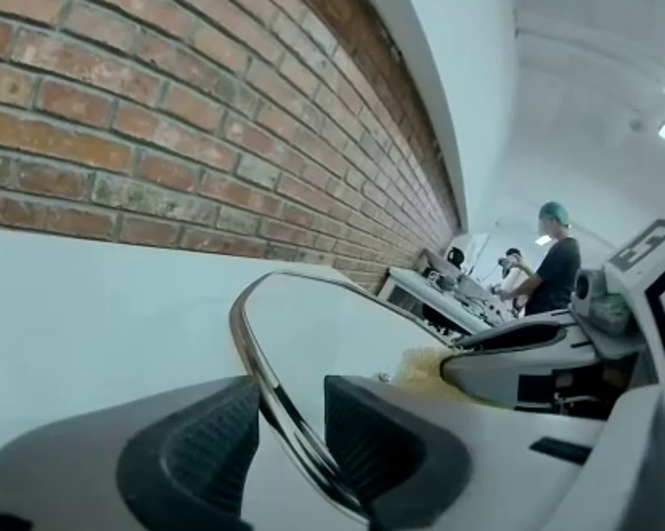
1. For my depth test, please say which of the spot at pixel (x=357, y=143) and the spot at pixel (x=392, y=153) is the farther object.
The spot at pixel (x=392, y=153).
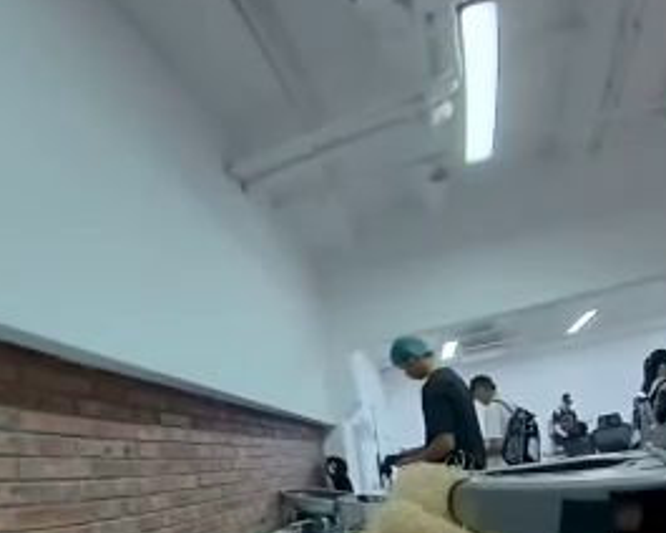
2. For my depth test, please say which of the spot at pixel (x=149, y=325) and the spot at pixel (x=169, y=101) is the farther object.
The spot at pixel (x=169, y=101).
